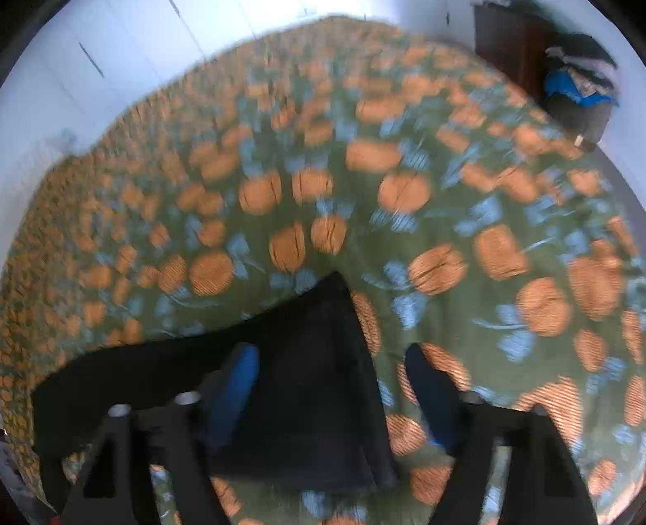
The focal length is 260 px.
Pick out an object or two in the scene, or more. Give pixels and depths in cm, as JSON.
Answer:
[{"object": "pants", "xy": [307, 385], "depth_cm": 15.1}, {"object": "bedspread", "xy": [468, 194], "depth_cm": 17.1}]

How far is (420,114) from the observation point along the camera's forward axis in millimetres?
233

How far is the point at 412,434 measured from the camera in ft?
0.390

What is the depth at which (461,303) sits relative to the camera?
13.8 centimetres

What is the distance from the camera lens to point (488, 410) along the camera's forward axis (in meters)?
0.059

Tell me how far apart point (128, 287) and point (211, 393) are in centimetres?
26.7

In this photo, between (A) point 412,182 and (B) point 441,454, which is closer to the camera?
(B) point 441,454

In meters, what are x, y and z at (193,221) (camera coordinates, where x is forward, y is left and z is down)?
(0.254, 0.143, -0.047)

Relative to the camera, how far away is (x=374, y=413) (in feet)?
0.432

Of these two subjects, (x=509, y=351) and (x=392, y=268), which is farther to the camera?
(x=392, y=268)

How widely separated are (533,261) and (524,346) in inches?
2.48

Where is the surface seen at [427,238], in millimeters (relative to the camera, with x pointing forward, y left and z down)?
(164, -71, -17)

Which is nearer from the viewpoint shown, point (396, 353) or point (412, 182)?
point (396, 353)

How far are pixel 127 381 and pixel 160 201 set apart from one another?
0.791 ft

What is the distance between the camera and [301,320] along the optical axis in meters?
0.172

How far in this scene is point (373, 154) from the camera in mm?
217

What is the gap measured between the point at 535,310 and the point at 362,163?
0.182 m

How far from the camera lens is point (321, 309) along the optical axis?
0.171 metres
